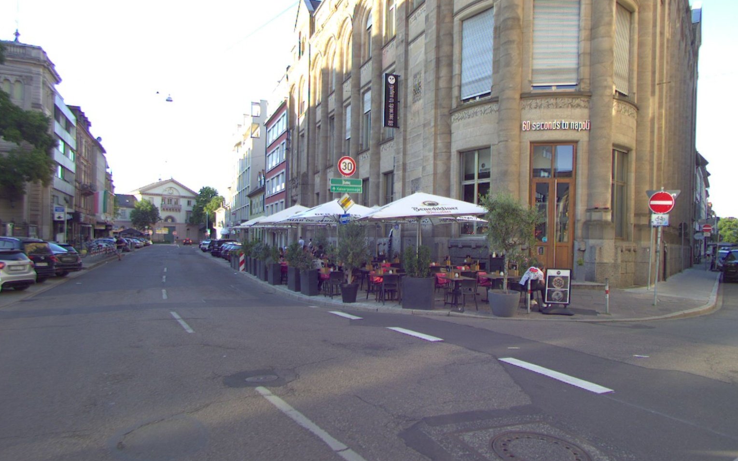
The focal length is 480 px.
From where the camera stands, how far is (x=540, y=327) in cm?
929

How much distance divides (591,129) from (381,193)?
12288 mm

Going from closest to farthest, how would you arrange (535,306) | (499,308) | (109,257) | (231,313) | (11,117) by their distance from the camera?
(231,313), (499,308), (535,306), (11,117), (109,257)

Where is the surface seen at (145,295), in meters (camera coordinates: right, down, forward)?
(-6.64, 1.86, 13.84)

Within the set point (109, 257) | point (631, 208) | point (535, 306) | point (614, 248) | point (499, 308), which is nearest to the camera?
point (499, 308)

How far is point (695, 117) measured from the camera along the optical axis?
141 feet

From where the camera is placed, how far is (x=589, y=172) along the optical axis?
18.4 metres

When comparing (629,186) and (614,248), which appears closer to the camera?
(614,248)

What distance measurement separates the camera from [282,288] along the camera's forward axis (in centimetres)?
1648

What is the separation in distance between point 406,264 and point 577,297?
5945 millimetres

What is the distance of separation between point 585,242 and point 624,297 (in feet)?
12.9

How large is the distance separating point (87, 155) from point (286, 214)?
219 feet

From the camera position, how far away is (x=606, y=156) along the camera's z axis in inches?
714

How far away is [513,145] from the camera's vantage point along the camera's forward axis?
60.8 feet

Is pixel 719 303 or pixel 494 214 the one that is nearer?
pixel 494 214

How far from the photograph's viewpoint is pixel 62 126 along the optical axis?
2134 inches

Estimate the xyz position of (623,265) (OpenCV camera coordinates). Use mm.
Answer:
(9820, 1324, 19014)

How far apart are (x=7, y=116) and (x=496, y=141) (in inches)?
957

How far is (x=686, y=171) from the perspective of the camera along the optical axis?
3728 cm

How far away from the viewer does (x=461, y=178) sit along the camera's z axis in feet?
68.7

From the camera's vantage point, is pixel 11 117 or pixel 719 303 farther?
pixel 11 117

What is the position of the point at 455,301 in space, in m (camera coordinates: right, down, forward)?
(2.31, 1.84, 12.95)

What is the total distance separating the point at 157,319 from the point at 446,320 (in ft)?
19.3
